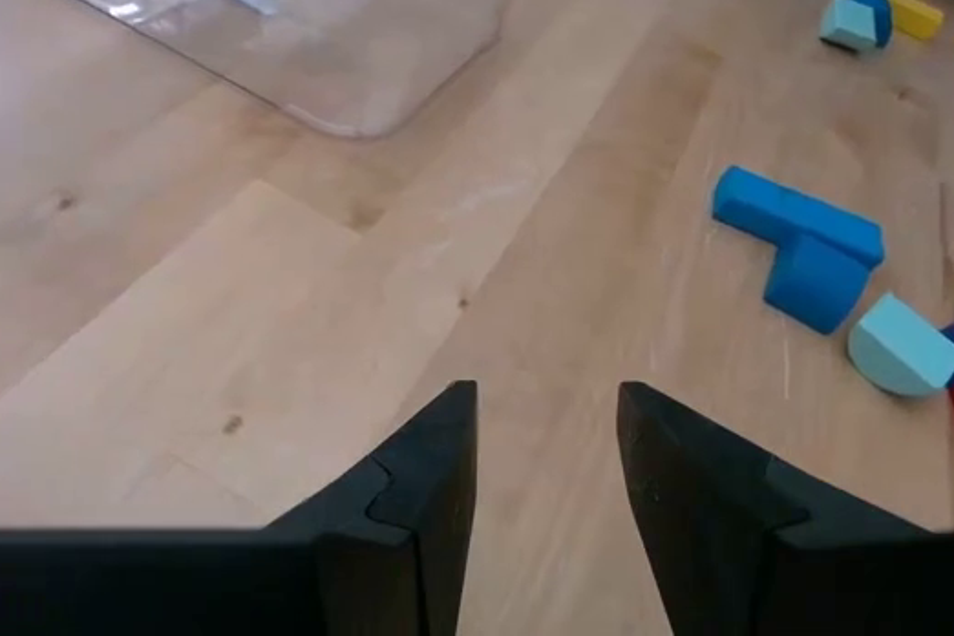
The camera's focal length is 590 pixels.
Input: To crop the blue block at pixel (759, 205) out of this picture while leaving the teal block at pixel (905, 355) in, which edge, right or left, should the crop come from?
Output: left
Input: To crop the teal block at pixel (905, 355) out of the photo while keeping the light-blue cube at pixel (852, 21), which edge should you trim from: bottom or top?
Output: bottom
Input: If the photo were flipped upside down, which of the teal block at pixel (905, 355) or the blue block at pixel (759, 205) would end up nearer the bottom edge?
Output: the blue block
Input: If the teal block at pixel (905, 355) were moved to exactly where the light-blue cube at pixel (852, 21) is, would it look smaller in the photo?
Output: yes
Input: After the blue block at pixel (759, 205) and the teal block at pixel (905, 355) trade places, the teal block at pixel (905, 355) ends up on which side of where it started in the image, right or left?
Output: left
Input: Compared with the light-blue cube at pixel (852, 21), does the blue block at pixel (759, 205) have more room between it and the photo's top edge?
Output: yes
